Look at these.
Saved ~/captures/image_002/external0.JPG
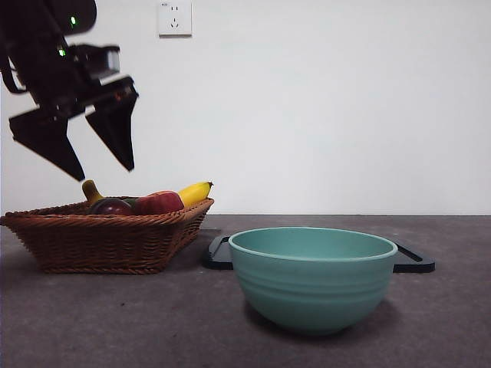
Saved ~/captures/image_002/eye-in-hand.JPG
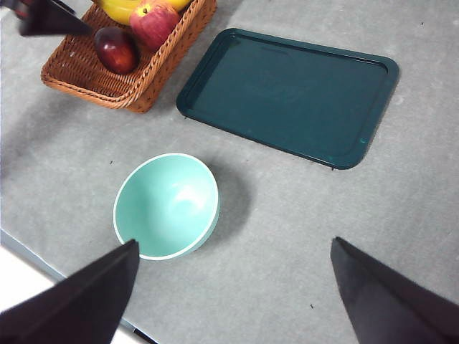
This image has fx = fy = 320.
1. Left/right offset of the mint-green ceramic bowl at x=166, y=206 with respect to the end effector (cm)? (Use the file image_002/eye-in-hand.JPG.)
Best guess: 8.5 cm left.
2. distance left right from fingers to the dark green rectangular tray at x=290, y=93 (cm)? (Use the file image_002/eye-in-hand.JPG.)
Probably 7.2 cm right.
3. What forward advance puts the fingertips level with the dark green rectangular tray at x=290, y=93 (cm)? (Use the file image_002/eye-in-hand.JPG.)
33.2 cm or so.
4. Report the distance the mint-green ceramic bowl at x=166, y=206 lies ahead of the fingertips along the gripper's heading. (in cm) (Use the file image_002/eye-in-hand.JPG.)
Approx. 25.2 cm.
